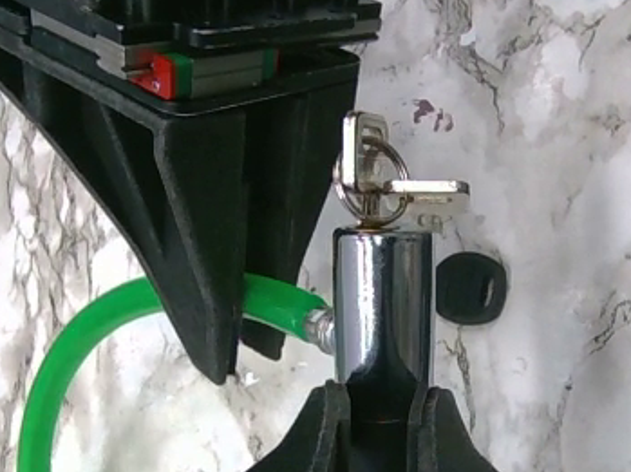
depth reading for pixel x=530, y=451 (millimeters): 230
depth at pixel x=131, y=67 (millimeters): 147
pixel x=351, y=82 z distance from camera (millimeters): 188
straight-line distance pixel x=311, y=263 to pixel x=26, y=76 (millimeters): 137
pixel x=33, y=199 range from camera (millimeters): 411
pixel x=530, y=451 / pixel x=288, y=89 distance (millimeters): 146
